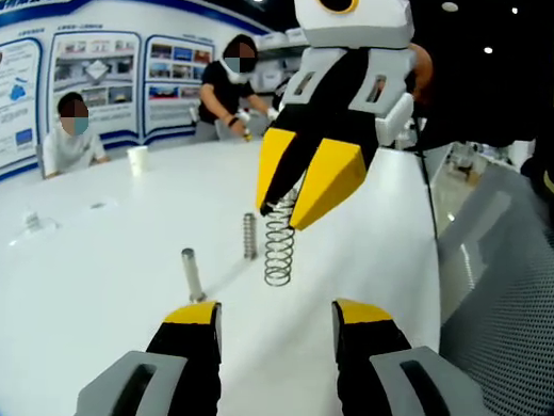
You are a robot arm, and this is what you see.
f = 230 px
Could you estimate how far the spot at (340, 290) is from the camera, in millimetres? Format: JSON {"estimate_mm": 227}
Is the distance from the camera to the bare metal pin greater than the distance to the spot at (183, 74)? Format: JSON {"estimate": false}
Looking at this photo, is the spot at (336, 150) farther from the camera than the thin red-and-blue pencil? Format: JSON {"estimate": null}
